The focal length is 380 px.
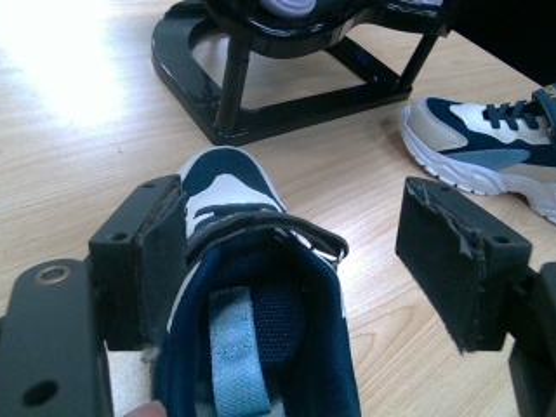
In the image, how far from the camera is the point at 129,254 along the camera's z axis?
0.070 m

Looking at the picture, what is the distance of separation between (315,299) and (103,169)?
0.630 feet

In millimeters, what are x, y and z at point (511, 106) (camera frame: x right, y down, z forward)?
(212, -93, 346)

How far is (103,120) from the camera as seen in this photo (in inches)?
11.73

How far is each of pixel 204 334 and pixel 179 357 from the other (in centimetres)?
3.4

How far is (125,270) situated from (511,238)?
76 millimetres

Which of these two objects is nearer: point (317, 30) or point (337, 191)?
point (317, 30)

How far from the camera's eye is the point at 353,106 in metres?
0.391

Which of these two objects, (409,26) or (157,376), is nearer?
(157,376)

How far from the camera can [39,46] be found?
33.9 cm

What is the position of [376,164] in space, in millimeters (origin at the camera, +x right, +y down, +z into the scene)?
(91, -41, 351)

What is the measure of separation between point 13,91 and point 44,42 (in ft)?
0.266

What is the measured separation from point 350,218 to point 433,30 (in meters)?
0.200

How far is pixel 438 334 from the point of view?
248 mm

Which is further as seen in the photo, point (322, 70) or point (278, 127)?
point (322, 70)

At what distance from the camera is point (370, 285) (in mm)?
259

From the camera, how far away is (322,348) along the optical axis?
5.76 inches

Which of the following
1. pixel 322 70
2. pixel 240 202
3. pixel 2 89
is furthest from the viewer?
pixel 322 70

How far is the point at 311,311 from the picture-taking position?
6.19 inches

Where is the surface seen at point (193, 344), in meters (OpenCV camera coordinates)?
(-0.029, 0.046, 0.126)

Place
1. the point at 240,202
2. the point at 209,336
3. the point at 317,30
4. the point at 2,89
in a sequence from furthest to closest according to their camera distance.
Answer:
the point at 2,89 → the point at 317,30 → the point at 240,202 → the point at 209,336

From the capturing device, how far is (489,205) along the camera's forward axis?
35.4cm

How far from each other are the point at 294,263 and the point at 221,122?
0.175m
